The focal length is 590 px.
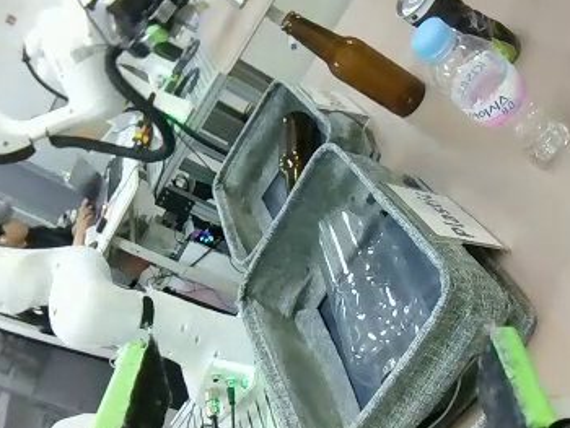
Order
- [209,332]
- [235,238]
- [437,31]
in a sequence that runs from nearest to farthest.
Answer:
[437,31]
[235,238]
[209,332]

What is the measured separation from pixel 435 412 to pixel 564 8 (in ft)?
1.361

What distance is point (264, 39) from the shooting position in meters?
2.249

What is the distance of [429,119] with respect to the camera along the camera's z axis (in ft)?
2.191

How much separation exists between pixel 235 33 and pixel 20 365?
2820 mm

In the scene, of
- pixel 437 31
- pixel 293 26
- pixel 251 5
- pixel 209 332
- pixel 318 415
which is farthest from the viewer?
pixel 251 5

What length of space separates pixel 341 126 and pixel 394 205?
0.889ft

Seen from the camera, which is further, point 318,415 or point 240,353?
point 240,353

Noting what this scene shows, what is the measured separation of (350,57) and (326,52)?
0.029 metres

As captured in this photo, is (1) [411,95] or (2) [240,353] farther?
(2) [240,353]

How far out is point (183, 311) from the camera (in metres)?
1.022

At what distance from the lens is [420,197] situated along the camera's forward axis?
1.792 feet

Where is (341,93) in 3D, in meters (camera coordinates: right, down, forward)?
(0.087, -0.187, 0.903)

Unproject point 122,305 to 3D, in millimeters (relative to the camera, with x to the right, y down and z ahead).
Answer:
(-267, 151, 941)

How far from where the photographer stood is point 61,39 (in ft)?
2.838

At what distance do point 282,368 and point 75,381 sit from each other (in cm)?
378.1

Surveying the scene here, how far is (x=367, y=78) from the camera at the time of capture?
672 millimetres

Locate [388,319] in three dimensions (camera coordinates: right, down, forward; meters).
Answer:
(0.102, 0.106, 0.574)

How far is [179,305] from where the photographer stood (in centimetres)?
102.8

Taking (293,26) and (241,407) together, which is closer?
(293,26)

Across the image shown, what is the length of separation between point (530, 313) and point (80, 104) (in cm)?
76.6

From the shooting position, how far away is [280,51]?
2.298 metres

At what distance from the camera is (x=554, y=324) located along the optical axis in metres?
0.414
